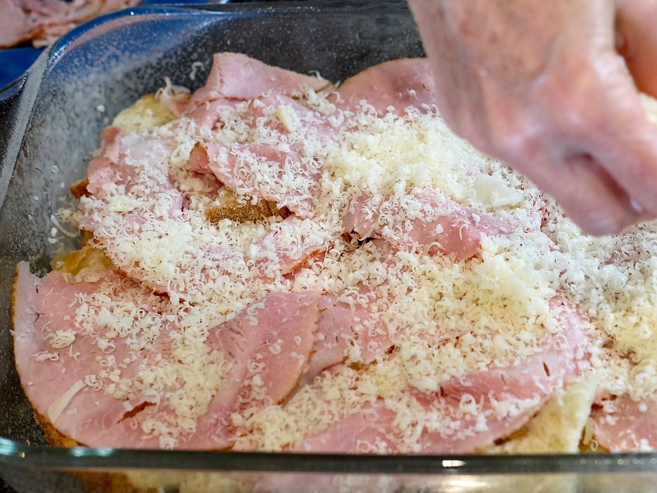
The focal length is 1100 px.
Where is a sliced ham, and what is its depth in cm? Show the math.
Location: (104, 352)
Edges: (16, 355), (304, 364)
Size in the image = sqrt((304 - 16)**2 + (364 - 355)**2) = 288 px
Physical size ~ 9.5 cm
Depth = focal length * physical size / size in the image = 1100 * 9.5 / 288 = 36.3 cm
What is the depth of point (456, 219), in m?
0.385
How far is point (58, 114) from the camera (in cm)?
43.3
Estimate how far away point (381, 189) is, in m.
0.402
